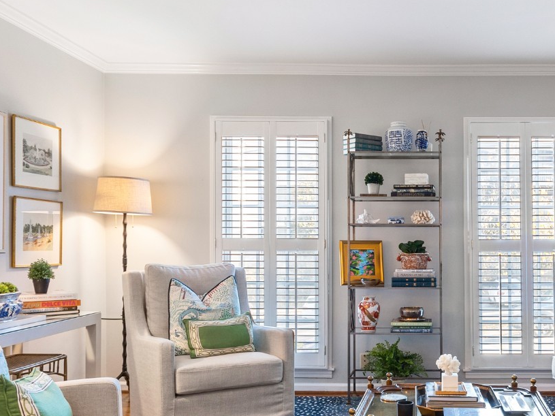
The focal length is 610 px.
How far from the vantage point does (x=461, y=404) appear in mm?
2565

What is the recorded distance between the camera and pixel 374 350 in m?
4.37

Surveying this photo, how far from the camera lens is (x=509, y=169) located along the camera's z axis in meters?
4.47

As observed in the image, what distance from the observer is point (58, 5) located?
4.08m

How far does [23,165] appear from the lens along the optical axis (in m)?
4.37

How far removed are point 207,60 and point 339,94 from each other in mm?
1004

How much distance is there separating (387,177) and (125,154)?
6.66ft

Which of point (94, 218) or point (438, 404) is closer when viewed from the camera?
point (438, 404)

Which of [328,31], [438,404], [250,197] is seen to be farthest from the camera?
[250,197]

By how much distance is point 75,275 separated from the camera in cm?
485

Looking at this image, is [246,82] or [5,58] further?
[246,82]

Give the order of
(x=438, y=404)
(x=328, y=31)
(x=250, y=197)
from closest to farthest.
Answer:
(x=438, y=404)
(x=328, y=31)
(x=250, y=197)

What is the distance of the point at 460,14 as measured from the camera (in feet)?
11.8

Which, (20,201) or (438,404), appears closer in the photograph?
(438,404)

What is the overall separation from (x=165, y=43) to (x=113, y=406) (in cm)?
283

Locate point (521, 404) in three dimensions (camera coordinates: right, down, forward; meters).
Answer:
(1.09, 0.88, 2.51)

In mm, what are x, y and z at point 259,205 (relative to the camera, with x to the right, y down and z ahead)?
(-83, -8, 4934)

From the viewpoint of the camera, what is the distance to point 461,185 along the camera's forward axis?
14.9ft

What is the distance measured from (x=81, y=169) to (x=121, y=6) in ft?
4.69

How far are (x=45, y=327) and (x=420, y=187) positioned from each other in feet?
8.21

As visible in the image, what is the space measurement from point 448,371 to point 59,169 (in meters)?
3.16

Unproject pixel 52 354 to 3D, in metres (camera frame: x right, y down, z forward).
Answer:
(-1.29, 0.91, 4.09)

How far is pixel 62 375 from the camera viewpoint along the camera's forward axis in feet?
14.1
